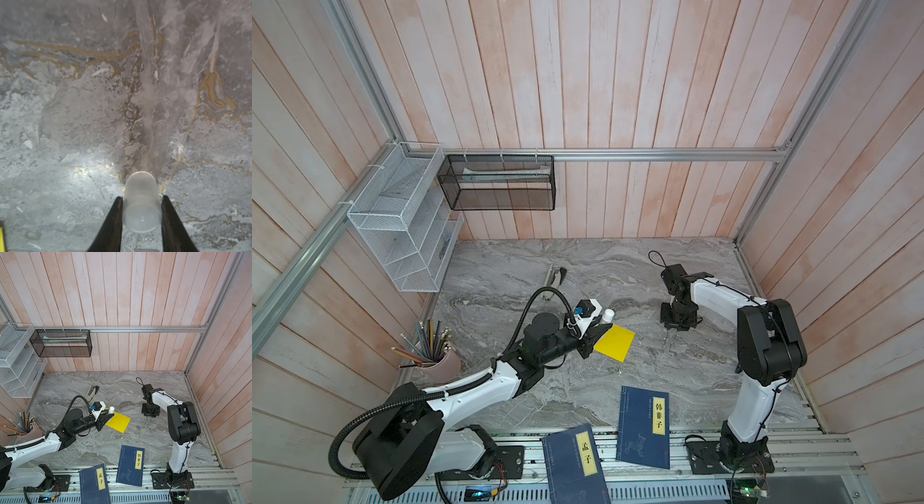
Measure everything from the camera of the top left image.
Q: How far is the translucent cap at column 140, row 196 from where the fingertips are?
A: 1.5 cm.
